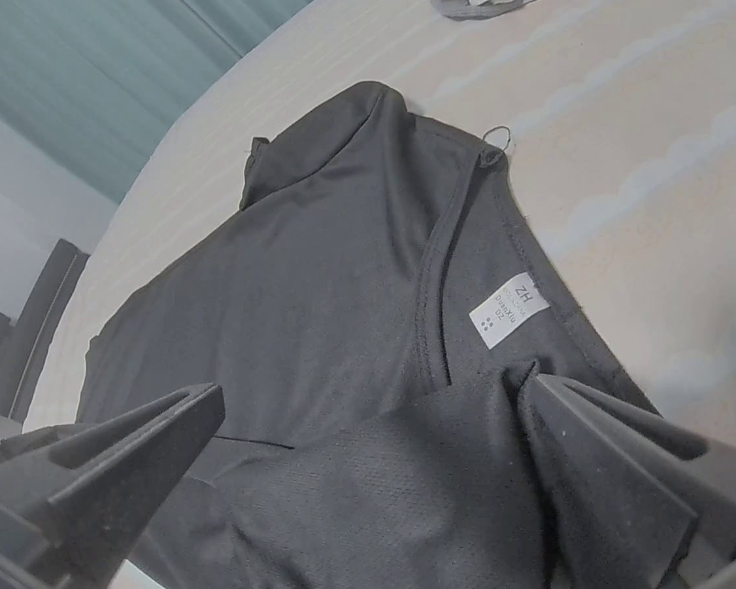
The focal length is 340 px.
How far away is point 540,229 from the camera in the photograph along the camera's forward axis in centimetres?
14.4

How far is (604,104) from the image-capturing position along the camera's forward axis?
0.458 ft

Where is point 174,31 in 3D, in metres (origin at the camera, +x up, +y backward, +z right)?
(1.163, -1.117, -0.921)

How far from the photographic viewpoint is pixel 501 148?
17.3 cm

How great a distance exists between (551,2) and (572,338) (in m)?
0.273

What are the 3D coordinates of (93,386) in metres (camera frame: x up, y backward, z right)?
(-0.148, -0.401, -0.380)

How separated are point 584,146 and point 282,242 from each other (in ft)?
0.704

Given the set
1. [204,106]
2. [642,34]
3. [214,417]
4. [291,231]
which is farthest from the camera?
[204,106]

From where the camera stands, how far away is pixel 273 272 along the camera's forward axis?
250mm

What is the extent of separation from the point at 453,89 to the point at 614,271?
0.180m

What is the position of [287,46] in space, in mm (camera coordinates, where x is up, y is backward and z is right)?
(557, -629, -190)

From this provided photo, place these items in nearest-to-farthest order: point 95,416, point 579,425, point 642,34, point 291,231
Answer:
point 579,425
point 642,34
point 291,231
point 95,416

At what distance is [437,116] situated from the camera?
215 mm

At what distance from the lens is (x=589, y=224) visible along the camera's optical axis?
13.0cm

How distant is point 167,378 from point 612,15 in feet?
1.508

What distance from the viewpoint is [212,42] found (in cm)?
119.3

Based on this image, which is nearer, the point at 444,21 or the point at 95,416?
the point at 444,21

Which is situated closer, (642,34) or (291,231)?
(642,34)

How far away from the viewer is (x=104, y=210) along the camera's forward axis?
6.562 feet

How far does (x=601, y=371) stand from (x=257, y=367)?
18.7 centimetres

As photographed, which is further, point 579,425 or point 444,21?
point 444,21

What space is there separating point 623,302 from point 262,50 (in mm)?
1085

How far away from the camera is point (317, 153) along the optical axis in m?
0.258
